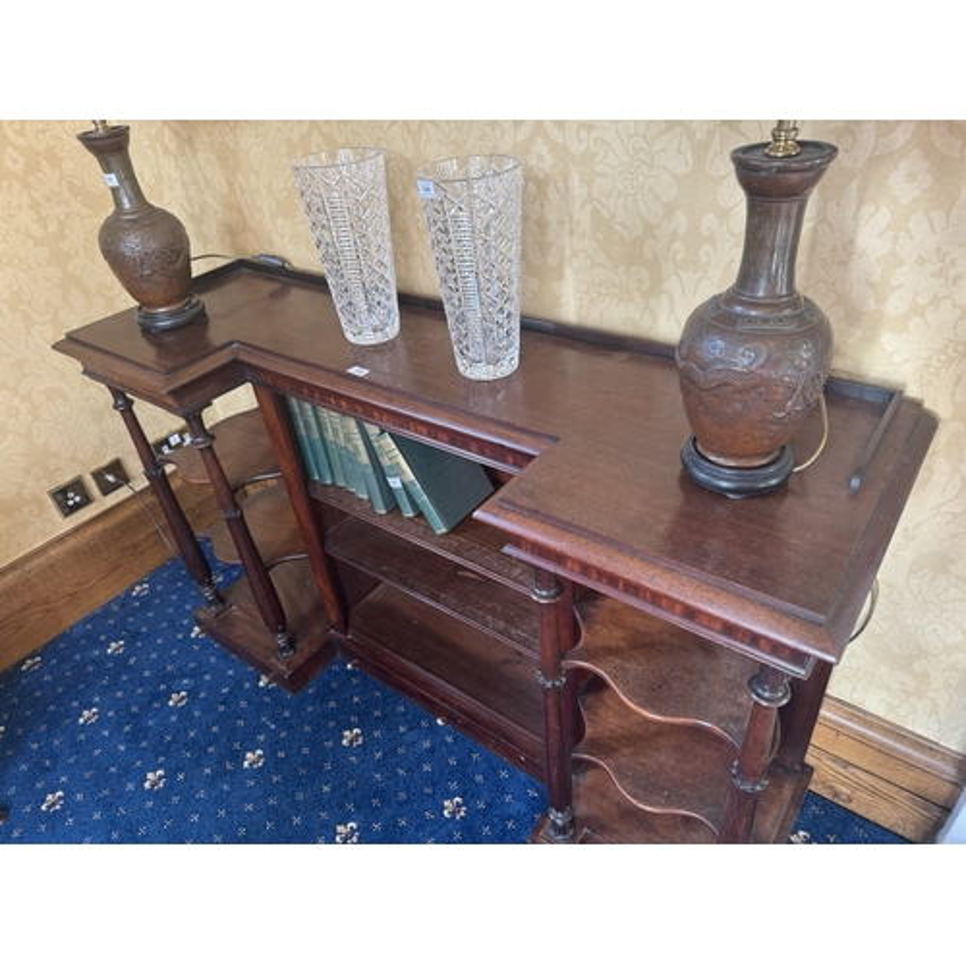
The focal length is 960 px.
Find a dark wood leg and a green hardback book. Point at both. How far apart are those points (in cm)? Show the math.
Dark wood leg: pixel (557, 698), depth ≈ 150.3 cm
Green hardback book: pixel (441, 482), depth ≈ 175.1 cm
Gap across the image ≈ 38.9 cm
Depth gap = 175.1 - 150.3 = 24.8 cm
Straight-line distance = √(gap across the image² + depth gap²) = √(38.9² + 24.8²) = 46.1 cm
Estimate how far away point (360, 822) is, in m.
1.903
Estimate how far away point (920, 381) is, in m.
1.375
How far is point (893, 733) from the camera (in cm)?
171.2
